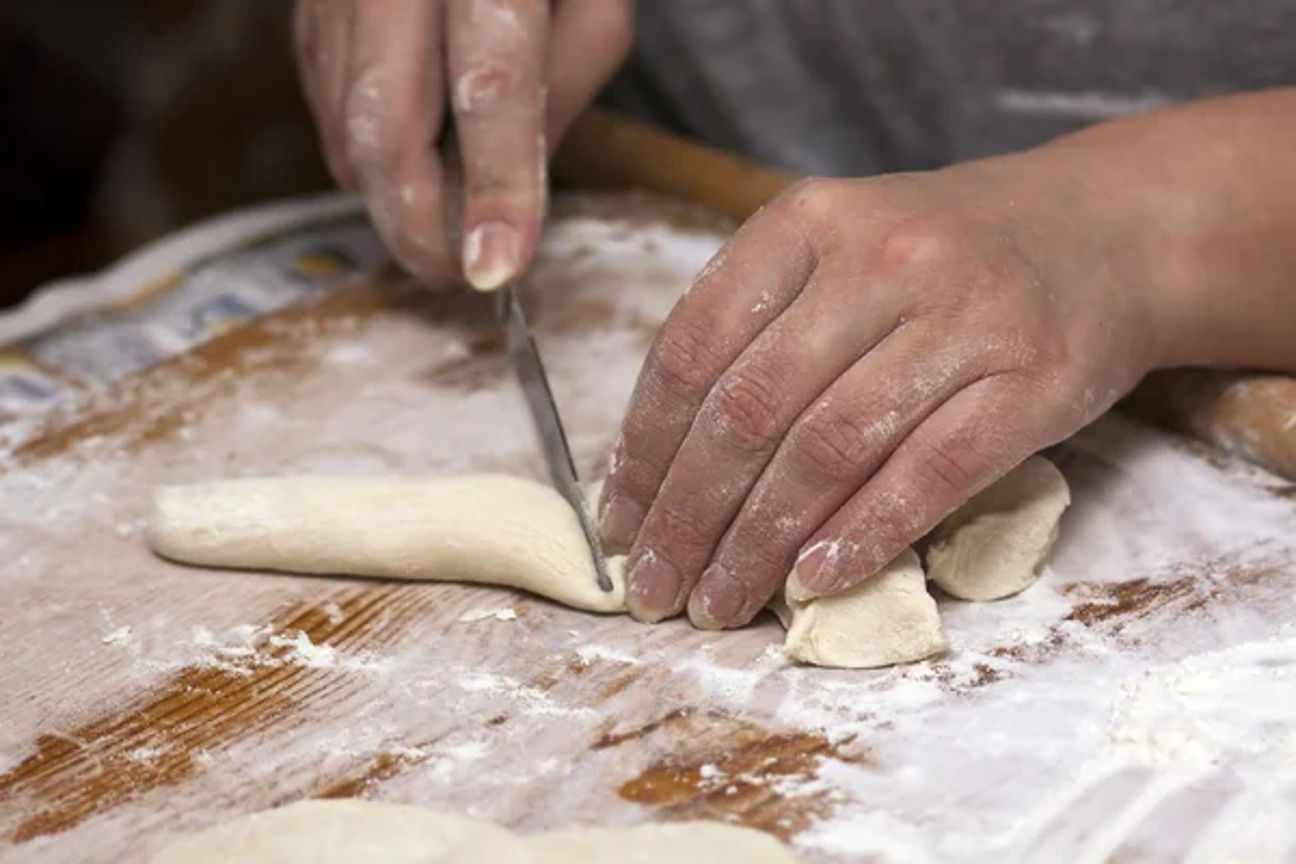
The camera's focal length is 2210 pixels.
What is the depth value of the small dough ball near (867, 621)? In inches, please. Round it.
22

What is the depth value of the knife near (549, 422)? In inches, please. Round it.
27

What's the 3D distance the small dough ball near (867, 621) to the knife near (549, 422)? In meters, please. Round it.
0.15

